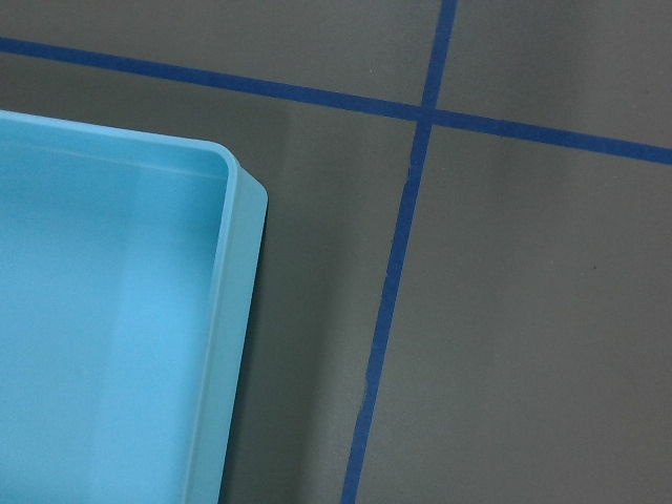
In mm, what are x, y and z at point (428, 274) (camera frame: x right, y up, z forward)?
(64, -17, 335)

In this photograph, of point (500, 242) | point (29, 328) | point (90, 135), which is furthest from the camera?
point (29, 328)

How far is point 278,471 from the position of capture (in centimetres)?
34.8

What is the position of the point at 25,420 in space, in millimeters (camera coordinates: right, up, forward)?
(-232, -128, 361)

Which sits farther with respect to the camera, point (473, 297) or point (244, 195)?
point (473, 297)

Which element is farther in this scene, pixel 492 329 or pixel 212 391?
pixel 492 329

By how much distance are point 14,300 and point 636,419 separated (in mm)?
450

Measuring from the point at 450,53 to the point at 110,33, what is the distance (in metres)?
0.243

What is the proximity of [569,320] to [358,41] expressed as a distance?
239 mm

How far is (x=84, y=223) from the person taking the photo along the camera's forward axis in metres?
0.352

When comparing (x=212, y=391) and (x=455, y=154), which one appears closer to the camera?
(x=212, y=391)

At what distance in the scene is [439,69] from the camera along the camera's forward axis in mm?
330

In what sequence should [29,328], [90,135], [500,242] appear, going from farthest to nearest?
[29,328] → [500,242] → [90,135]

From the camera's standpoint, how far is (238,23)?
0.341 m

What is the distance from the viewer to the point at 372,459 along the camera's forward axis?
0.342m

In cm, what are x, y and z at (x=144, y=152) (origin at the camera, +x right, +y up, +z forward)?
(-12.1, 6.2, 30.6)

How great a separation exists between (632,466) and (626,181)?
0.634ft

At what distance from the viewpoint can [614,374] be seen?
0.326m

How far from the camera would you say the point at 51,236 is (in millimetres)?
355

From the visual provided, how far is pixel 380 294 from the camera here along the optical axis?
0.338 metres

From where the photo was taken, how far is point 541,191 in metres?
0.326

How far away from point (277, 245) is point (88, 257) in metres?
0.140

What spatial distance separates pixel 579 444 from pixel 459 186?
7.65 inches
